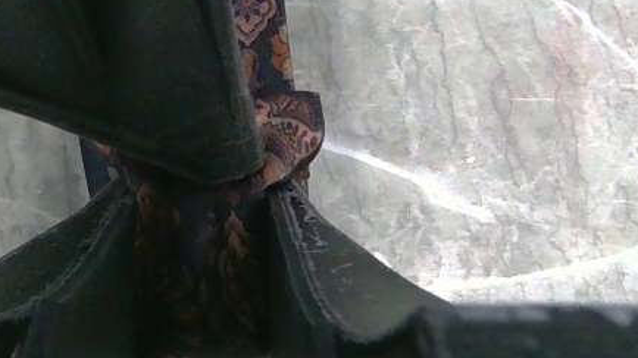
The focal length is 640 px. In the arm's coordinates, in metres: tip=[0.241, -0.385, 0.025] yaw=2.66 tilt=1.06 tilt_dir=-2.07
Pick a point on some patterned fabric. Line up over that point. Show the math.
Patterned fabric: pixel (200, 239)
Where the gripper would land: (210, 179)
Error right in the image ≈ -0.001 m
Error up in the image ≈ -0.013 m
Image right, in the arm's axes = (cos(yaw), sin(yaw)) = (cos(2.66), sin(2.66)) = (-0.886, 0.463)
Image up, in the arm's axes = (-sin(yaw), cos(yaw)) = (-0.463, -0.886)
Move = error right × image right + error up × image up = -0.001 × (-0.886, 0.463) + (-0.013) × (-0.463, -0.886) = (0.007, 0.011) m
Target = tip + move = (0.241, -0.385) + (0.007, 0.011) = (0.248, -0.374) m
Distance to move = √(0.007² + 0.011²) = 0.013 m
Lined up to begin with (within 0.02 m)? 0.013 < 0.02, so yes
